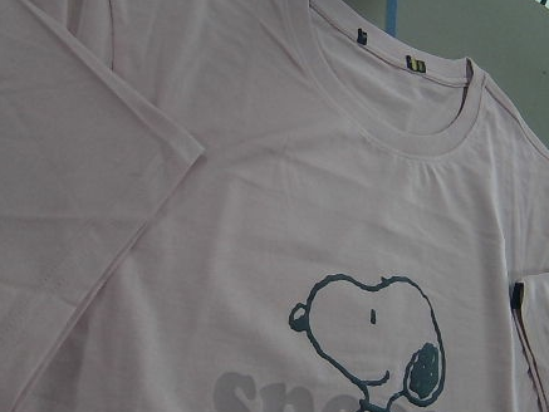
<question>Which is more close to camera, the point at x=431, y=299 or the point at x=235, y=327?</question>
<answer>point at x=235, y=327</answer>
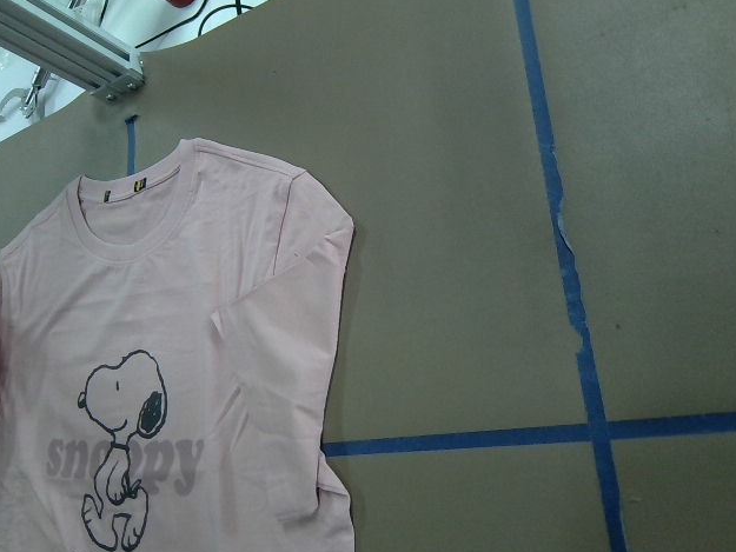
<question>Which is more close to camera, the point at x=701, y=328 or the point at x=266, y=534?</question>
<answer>point at x=701, y=328</answer>
